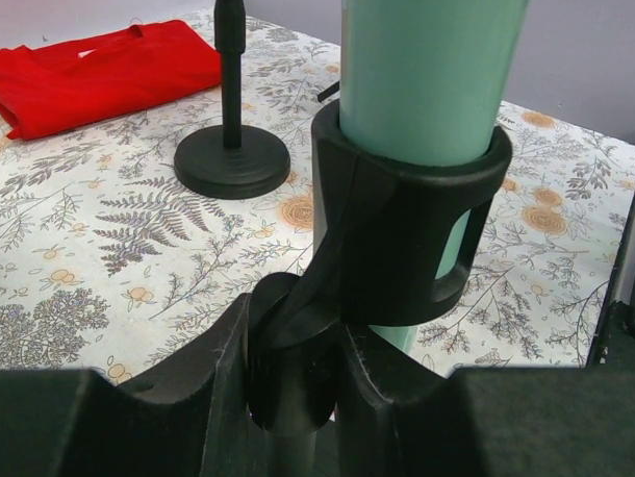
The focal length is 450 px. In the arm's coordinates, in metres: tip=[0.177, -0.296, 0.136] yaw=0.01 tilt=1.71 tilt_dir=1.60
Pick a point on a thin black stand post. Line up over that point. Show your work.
Thin black stand post: at (230, 157)
Spot straight below the gripper: (295, 299)
Gap right in the image ≈ -0.055 m
Gap up in the image ≈ 0.259 m
Image right, in the arm's axes = (cos(yaw), sin(yaw)) = (cos(0.01), sin(0.01)) = (1.000, 0.010)
Image up, in the arm's axes = (-sin(yaw), cos(yaw)) = (-0.010, 1.000)
Move = gap right × image right + gap up × image up = -0.055 × (1.000, 0.010) + 0.259 × (-0.010, 1.000) = (-0.058, 0.258) m
Goal = tip + move = (0.177, -0.296) + (-0.058, 0.258) = (0.119, -0.038) m
Distance to move = √((-0.058)² + 0.258²) = 0.264 m
Lined up before the move (within 0.02 m)? 0.264 ≥ 0.02, so no
